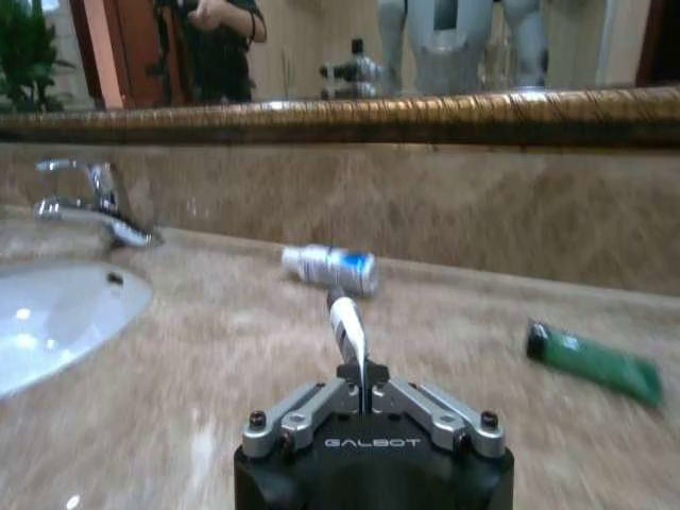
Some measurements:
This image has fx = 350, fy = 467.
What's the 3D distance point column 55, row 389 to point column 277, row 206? distance from point column 55, row 389 to point column 277, row 206 is roughly 345 mm
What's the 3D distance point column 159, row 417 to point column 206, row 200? distance from point column 159, row 417 to point column 206, row 200 is roughly 408 mm
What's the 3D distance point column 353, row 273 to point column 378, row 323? distance from point column 353, row 273 to point column 378, row 323 is roughly 64 mm
